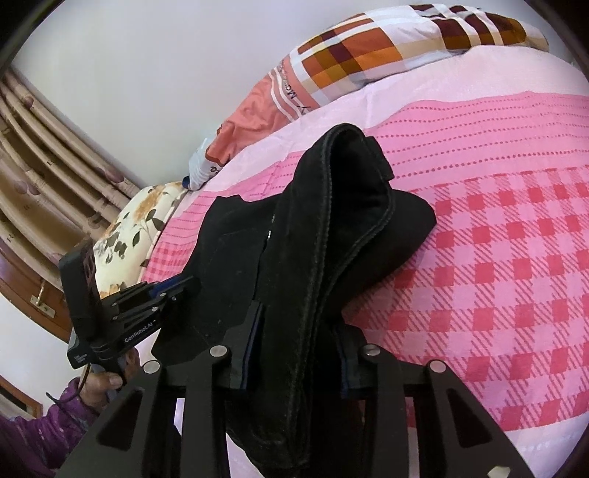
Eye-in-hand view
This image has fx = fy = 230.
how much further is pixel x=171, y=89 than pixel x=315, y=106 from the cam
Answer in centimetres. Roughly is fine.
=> Around 15cm
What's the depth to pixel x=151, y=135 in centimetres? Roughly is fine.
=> Around 72cm
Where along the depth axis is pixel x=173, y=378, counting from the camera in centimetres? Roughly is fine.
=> Around 7cm
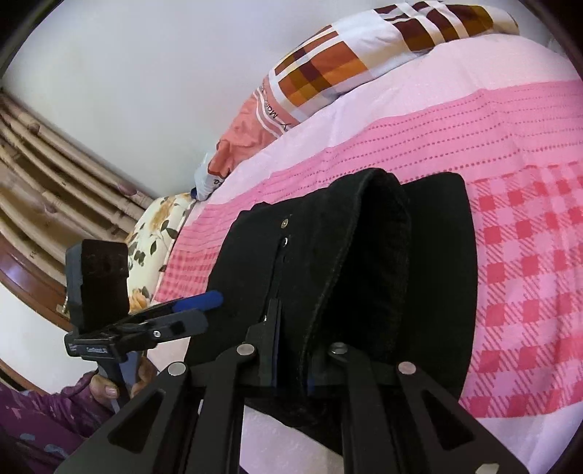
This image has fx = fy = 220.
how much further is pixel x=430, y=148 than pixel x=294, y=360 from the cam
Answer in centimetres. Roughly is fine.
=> Around 8cm
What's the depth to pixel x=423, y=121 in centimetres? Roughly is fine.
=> Around 19cm
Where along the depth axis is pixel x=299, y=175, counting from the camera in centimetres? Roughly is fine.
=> Around 32cm
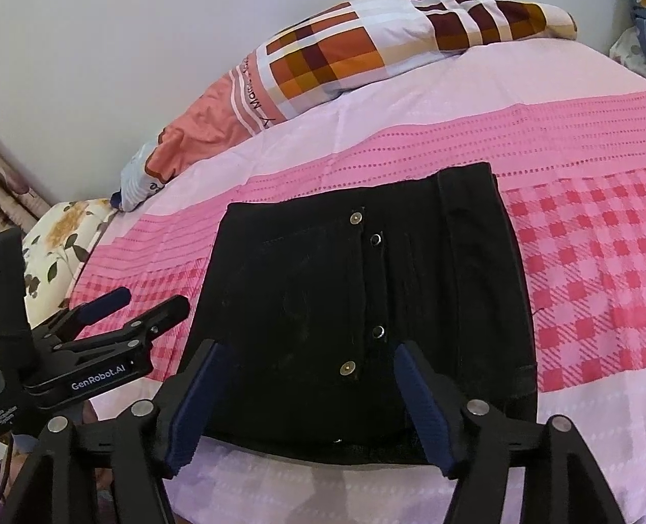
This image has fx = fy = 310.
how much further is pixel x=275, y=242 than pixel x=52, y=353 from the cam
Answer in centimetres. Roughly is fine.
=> Around 13cm
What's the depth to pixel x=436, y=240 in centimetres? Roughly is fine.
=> Around 18cm
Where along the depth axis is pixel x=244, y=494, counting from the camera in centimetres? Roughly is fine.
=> Around 17cm
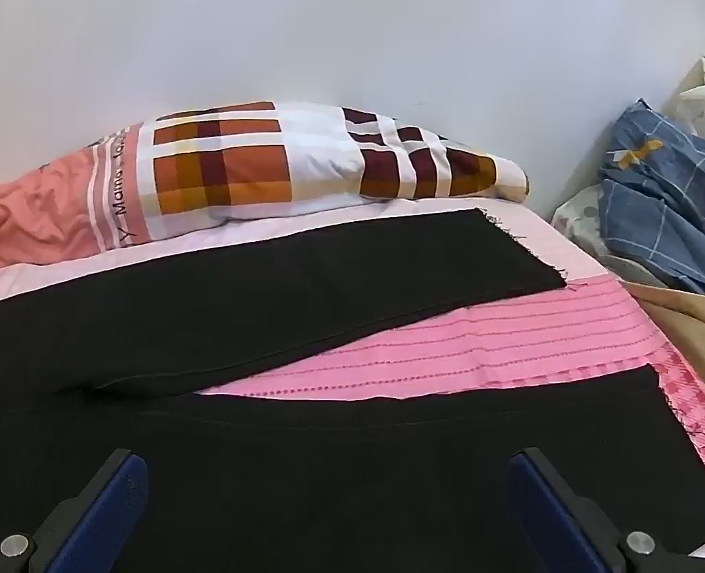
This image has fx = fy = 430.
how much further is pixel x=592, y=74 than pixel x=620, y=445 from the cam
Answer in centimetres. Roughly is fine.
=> Around 46cm
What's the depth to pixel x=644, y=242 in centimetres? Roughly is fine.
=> Around 60cm
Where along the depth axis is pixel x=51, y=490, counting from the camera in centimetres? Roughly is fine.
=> Around 18cm
